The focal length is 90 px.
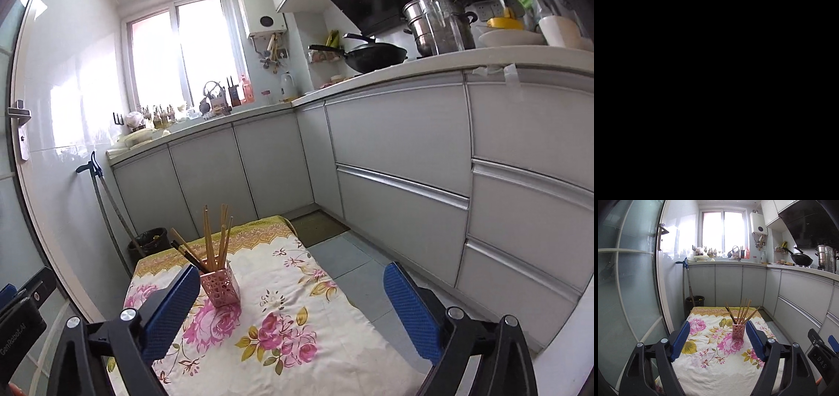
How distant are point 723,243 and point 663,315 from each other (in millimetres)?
1864

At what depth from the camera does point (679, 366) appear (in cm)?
30.2

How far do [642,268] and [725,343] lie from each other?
22.46 inches

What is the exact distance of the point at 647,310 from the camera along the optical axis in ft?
1.147

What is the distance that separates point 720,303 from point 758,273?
29.82 inches

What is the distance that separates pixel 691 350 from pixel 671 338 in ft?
1.322

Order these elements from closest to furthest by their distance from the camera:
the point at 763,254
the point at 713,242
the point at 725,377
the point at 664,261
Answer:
1. the point at 725,377
2. the point at 664,261
3. the point at 763,254
4. the point at 713,242

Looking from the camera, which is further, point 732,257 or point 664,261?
point 732,257

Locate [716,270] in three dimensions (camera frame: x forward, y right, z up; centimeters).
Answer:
(129.3, -3.6, 39.8)

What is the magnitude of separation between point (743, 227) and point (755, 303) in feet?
5.557

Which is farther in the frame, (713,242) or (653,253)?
(713,242)

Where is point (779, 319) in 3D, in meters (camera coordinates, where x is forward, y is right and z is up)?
(0.959, 0.765, -0.259)

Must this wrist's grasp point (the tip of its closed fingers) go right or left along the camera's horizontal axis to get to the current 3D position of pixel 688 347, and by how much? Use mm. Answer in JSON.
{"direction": "left", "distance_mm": 159}

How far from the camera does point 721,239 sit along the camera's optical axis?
5.678 ft

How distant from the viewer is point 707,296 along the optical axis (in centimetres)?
141.7

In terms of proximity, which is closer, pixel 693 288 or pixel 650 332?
pixel 650 332

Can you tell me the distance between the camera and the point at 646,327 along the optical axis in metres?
0.323

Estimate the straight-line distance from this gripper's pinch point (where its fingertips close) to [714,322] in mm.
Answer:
551

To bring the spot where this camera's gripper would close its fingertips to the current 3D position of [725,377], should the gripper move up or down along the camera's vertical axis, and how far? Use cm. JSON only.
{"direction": "down", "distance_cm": 28.0}

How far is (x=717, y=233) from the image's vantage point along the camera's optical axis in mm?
1692

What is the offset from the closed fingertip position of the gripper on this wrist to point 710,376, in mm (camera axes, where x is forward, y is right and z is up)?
(144, -30, -279)

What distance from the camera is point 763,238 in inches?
58.83

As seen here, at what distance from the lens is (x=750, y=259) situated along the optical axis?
172.2 cm

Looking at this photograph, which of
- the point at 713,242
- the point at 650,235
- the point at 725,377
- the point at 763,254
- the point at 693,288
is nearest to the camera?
the point at 725,377

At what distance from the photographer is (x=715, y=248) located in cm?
178.0

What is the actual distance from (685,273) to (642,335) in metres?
1.029

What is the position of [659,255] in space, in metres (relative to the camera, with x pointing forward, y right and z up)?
(0.411, -0.333, 0.244)
